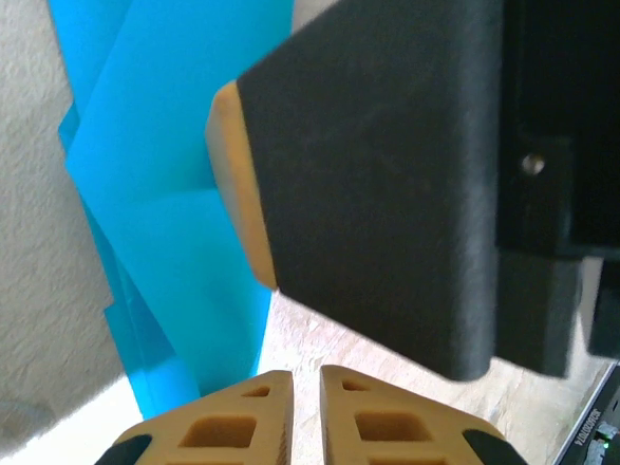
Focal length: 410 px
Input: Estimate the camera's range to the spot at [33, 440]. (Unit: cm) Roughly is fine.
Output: 9
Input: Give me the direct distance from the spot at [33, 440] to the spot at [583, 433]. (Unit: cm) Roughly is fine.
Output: 41
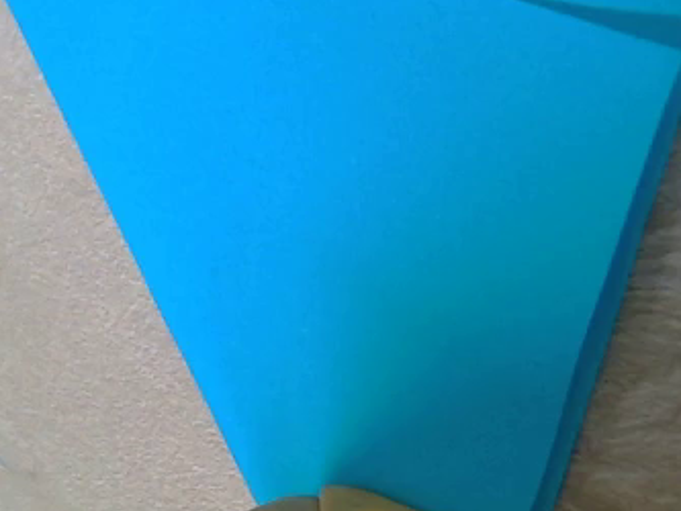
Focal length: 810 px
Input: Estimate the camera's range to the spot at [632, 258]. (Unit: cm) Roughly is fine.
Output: 7
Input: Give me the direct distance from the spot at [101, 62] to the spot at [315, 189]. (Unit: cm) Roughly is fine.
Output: 4
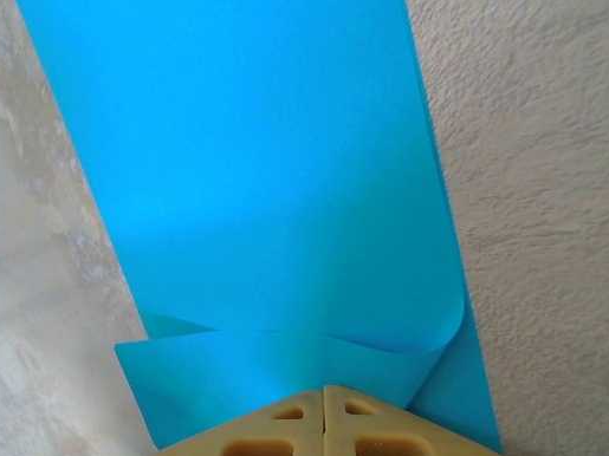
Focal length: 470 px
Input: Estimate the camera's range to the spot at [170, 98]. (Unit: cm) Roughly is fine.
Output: 9
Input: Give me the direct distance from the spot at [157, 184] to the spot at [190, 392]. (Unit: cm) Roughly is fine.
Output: 6
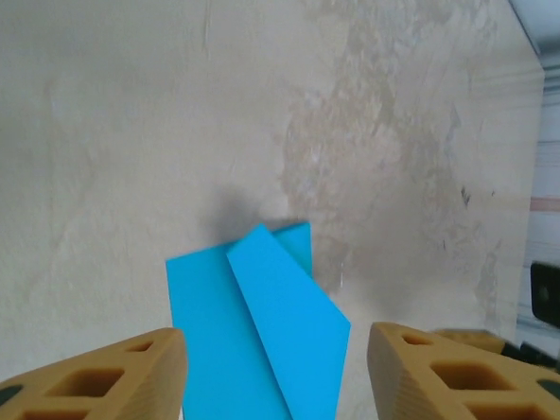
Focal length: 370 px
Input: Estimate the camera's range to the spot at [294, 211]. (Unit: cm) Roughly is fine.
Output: 22
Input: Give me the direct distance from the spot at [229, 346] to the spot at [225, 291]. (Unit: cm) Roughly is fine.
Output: 3
